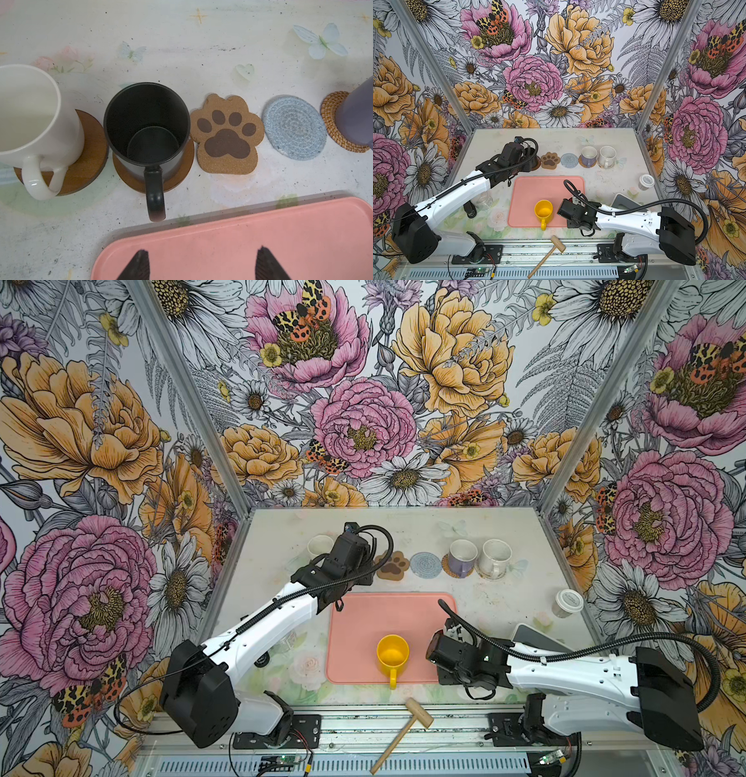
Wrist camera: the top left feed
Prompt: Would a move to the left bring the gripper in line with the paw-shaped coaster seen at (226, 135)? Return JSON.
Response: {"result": false}

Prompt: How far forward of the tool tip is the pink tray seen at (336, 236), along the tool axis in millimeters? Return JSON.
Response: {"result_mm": 148}

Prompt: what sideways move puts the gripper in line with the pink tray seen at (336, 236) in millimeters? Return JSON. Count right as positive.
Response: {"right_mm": 183}

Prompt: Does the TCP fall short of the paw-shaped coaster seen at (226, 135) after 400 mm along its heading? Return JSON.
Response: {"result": false}

